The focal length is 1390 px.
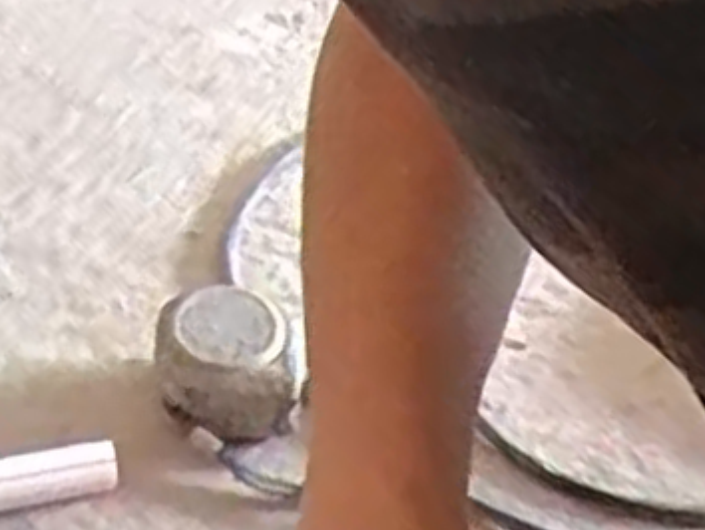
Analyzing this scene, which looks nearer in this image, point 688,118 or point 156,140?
point 688,118

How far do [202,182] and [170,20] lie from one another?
186 millimetres

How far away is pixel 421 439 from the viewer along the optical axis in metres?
0.403

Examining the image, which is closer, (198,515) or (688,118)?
(688,118)

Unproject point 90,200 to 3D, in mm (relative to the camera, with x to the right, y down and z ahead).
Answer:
(-139, -34, 733)

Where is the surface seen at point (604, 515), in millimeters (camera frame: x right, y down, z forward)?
(106, 105, 588)

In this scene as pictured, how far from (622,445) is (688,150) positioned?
1.285 ft

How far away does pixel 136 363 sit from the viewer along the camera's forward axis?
63.5 centimetres

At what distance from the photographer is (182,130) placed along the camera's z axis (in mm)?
799

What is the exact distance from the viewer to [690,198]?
0.262m

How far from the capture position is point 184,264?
703 millimetres

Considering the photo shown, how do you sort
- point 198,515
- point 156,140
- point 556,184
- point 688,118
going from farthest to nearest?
point 156,140
point 198,515
point 556,184
point 688,118

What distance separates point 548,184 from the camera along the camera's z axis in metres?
0.278

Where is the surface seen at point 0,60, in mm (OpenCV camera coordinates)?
(-213, -124, 835)

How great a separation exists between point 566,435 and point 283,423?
130mm

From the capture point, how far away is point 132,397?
2.011 feet

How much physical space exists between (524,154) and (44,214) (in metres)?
0.485

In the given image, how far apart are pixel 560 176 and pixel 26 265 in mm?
456

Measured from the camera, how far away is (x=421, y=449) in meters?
0.401

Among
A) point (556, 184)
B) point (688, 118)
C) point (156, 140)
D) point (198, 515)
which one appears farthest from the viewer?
point (156, 140)

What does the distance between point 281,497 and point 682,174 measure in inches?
13.97

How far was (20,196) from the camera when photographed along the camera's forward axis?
72.7 centimetres
